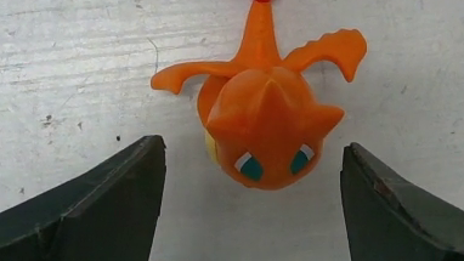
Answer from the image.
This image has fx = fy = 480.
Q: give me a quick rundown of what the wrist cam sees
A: An orange toy creature with pointed ears or horns and spread wings sits on a pale, scuffed surface. Two dark gripper fingers reach in from the lower left and lower right, on either side of it. Nothing else of note is on the surface.
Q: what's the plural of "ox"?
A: Oxen
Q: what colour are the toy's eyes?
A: Teal and white
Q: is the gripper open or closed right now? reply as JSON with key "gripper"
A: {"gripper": "open"}
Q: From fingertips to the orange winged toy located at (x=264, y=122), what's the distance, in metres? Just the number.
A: 0.018
